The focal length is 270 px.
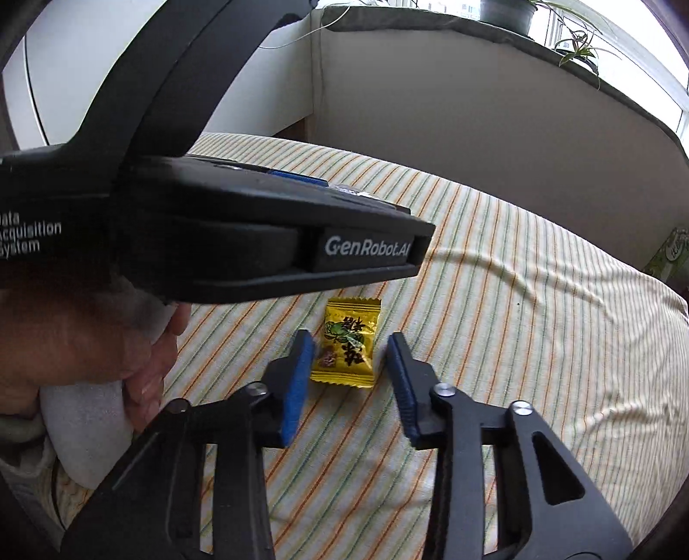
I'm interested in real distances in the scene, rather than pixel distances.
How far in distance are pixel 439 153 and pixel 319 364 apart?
603mm

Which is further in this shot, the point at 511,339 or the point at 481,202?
the point at 481,202

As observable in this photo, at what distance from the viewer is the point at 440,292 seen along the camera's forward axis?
0.463ft

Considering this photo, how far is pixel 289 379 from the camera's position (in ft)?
0.280

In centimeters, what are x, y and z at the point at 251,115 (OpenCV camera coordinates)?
(-19.7, -34.4, 45.9)

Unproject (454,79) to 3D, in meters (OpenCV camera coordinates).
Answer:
(0.228, -0.413, 0.402)

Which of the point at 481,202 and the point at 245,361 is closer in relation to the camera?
the point at 245,361

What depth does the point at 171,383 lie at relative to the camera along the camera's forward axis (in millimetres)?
107

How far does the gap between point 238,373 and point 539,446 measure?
0.405 feet

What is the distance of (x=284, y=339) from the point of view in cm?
12.5

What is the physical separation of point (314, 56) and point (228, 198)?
2.323 ft

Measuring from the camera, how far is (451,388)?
0.077 metres

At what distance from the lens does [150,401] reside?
75 millimetres

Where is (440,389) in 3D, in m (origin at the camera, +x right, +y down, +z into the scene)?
(0.031, 0.036, 0.077)

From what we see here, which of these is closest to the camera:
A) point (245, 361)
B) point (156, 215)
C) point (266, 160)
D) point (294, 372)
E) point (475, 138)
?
point (156, 215)

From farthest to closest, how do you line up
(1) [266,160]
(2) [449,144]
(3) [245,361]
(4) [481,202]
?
1. (2) [449,144]
2. (1) [266,160]
3. (4) [481,202]
4. (3) [245,361]

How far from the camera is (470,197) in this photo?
7.59 inches

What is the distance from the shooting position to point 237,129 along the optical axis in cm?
44.8

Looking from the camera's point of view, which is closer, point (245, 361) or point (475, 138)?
point (245, 361)

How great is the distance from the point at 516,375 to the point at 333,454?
3.83 inches

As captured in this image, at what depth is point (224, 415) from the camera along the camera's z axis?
66 millimetres

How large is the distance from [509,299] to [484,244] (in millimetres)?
45

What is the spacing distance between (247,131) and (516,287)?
1.829ft
